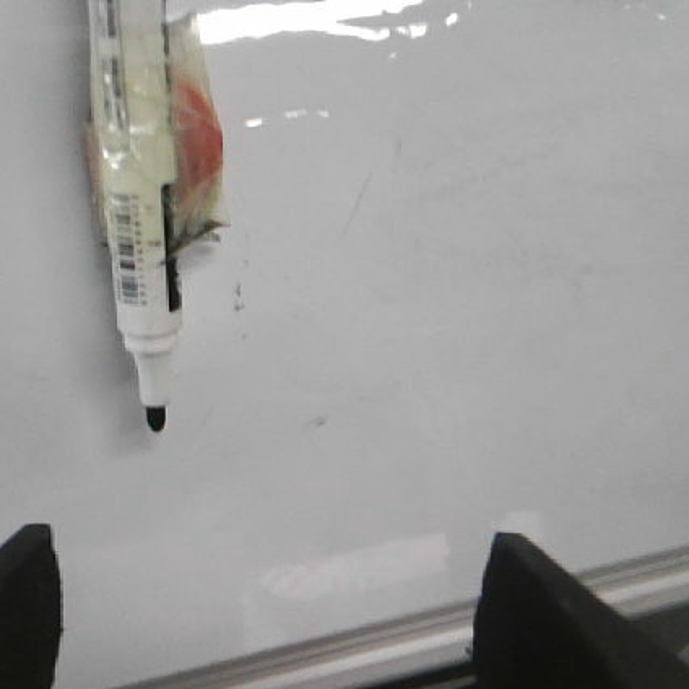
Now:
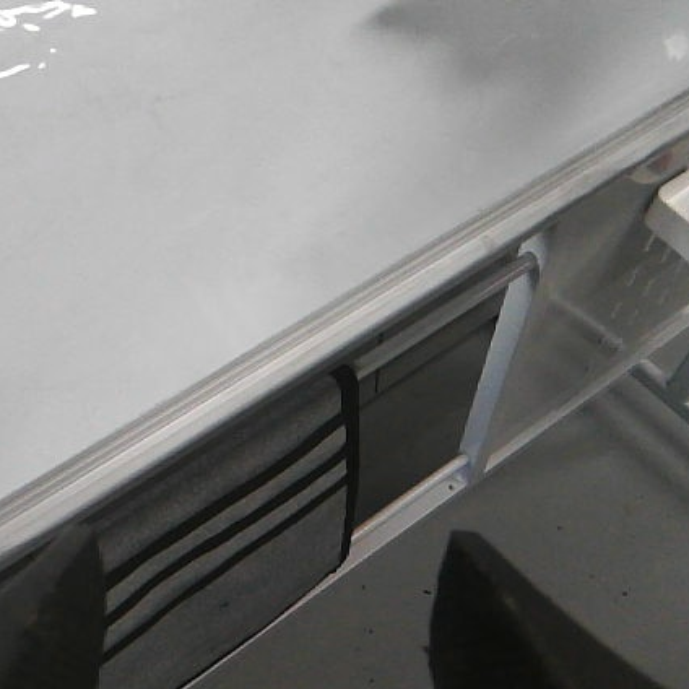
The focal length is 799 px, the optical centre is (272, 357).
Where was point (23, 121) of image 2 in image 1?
[436, 257]
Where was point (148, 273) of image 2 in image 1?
[496, 454]
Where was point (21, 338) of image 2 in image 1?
[337, 485]
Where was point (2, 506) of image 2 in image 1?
[244, 656]
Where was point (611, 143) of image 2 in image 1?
out of view
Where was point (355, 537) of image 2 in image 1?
out of view
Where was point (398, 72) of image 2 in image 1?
out of view
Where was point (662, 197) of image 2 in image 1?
out of view
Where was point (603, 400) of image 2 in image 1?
out of view
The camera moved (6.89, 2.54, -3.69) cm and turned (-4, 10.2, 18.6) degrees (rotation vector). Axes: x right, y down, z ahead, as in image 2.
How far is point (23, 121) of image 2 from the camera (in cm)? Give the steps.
Match in image 1: (436, 257)
Lens distortion: small
Without the rotation = (436, 257) rotated by (4, -10.2, -18.6) degrees = (246, 178)
Shift in x = 246 - 23 = 223 px
Pixels from centre = 246 - 272 = -26 px
Depth = (focal length · move right - pixels from centre · move ahead) / shift = (799 · 6.89 - (-26) · (-3.69)) / 223 = (5505.11 - 95.94) / 223 = 5409.17 / 223 = 24.3 cm
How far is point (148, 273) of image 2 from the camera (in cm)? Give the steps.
Match in image 1: (496, 454)
Lens distortion: small
Without the rotation = (496, 454) rotated by (4, -10.2, -18.6) degrees = (360, 345)
Shift in x = 360 - 148 = 212 px
Pixels from centre = 360 - 272 = 88 px
Depth = (focal length · move right - pixels from centre · move ahead) / shift = (799 · 6.89 - 88 · (-3.69)) / 212 = (5505.11 - (-324.72)) / 212 = 5829.83 / 212 = 27.5 cm
